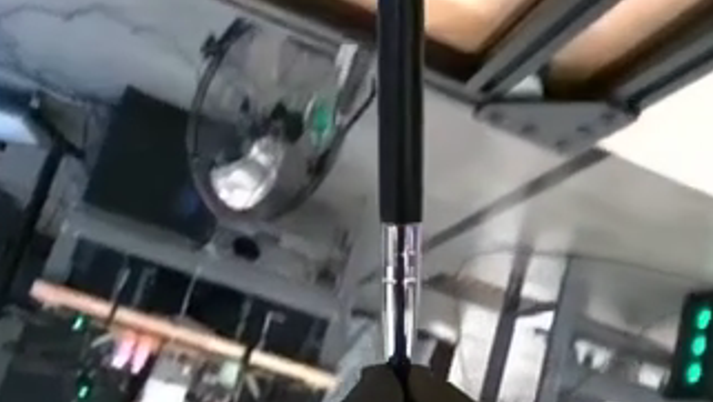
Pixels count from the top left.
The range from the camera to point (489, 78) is 36 centimeters.
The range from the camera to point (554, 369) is 309 centimeters.
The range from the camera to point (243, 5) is 36 centimeters.
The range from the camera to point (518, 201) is 276 centimeters.
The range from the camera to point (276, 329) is 300 centimeters.
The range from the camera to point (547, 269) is 338 centimeters.
